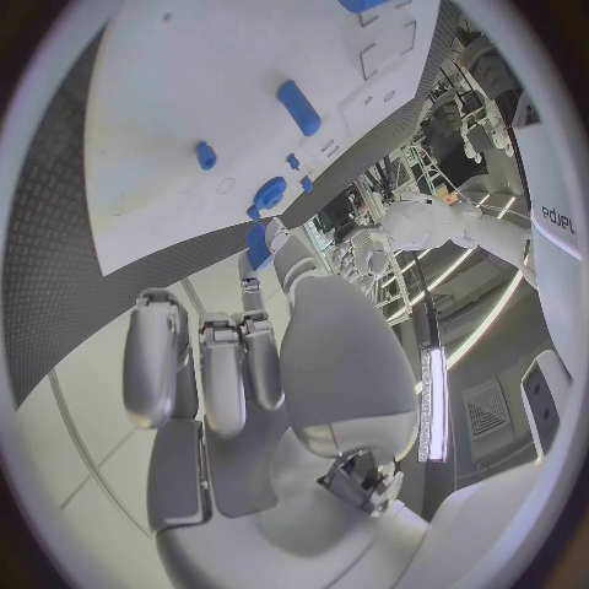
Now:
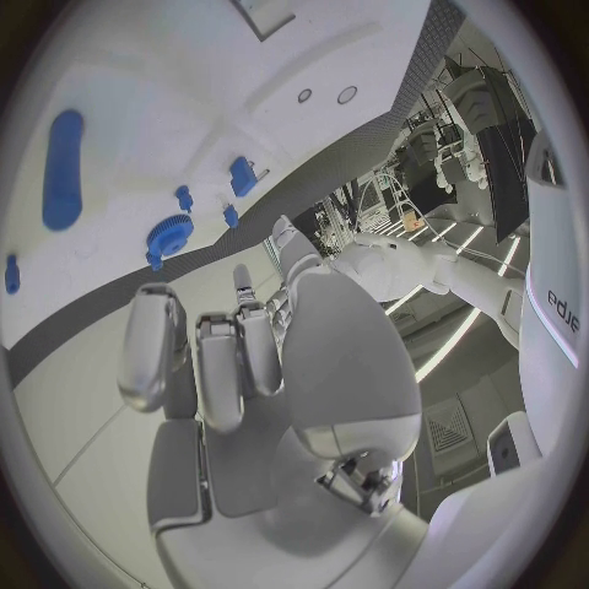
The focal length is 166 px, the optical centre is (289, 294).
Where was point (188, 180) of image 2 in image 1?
[297, 150]
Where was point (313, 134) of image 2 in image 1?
[367, 121]
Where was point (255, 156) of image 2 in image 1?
[335, 136]
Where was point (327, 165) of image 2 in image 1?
[370, 143]
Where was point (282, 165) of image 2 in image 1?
[345, 143]
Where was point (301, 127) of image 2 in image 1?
[362, 116]
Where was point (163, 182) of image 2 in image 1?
[286, 146]
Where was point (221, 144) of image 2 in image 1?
[323, 126]
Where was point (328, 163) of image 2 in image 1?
[371, 142]
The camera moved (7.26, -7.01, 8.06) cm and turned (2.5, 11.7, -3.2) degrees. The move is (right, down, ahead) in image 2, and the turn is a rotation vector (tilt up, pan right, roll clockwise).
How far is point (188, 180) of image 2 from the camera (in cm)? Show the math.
Match in image 1: (297, 150)
Lens distortion: too large to triangulate
Depth by eye ≈ 12.5 cm
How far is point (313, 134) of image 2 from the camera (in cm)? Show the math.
Match in image 1: (367, 121)
Lens distortion: too large to triangulate
Depth by eye ≈ 16.2 cm
